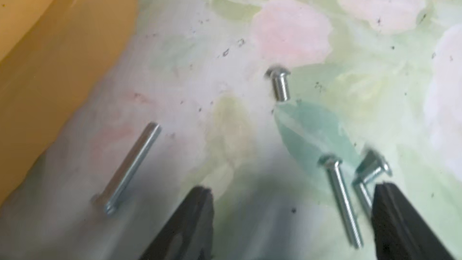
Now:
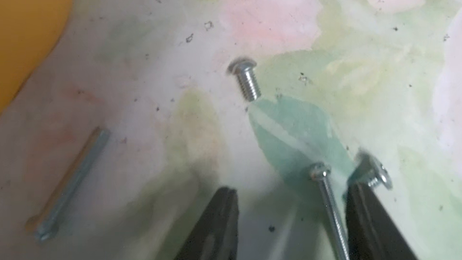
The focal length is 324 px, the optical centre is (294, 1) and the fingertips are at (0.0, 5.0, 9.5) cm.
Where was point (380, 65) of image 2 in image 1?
[381, 76]
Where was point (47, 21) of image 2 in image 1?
[119, 40]
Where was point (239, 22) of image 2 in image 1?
[266, 40]
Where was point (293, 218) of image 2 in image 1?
[311, 202]
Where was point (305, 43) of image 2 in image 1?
[320, 58]
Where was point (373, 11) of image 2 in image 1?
[374, 33]
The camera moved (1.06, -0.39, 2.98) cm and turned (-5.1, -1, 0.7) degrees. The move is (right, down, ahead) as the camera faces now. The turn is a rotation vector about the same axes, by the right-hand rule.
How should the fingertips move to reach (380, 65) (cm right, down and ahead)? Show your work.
In image 1: (381, 76)
Lens distortion: small
Corrected for the turn = (381, 76) rotated by (5.1, 1, -0.7) degrees = (386, 45)
Shift in y = 45 - 65 = -20 px
Pixels from centre = 45 - 1 = 44 px
Depth = (focal length * move down - pixels from centre * move ahead) / shift = (324 * (-0.39) - 44 * 2.98) / (-20) = (-126.36 - 131.12) / (-20) = -257.48 / (-20) = 12.9 cm
Right of the camera: about 3.4 cm
Down from the camera: about 2.3 cm
Offset = (right, down, depth) - fingertips = (3.4, 2.3, 12.9) - (0.0, 5.0, 9.5) = (3.4, -2.7, 3.4) cm
If I closed now, would that point be between the fingertips? no
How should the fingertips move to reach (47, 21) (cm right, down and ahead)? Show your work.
In image 1: (119, 40)
Lens distortion: small
Corrected for the turn = (119, 40) rotated by (5.1, 1, -0.7) degrees = (128, 13)
Shift in x = 128 - 47 = 81 px
Pixels from centre = 128 - 294 = -166 px
Depth = (focal length * move right - pixels from centre * move ahead) / shift = (324 * 1.06 - (-166) * 2.98) / 81 = (343.44 - (-494.68)) / 81 = 838.12 / 81 = 10.3 cm
Right of the camera = (x - centre x) * depth / focal length = (47 - 294) * 10.3 / 324 = -7.9 cm
Down from the camera = (y - centre y) * depth / focal length = (21 - 1) * 10.3 / 324 = 0.6 cm
Offset = (right, down, depth) - fingertips = (-7.9, 0.6, 10.3) - (0.0, 5.0, 9.5) = (-7.9, -4.4, 0.8) cm
If I closed now, would that point be between the fingertips? no
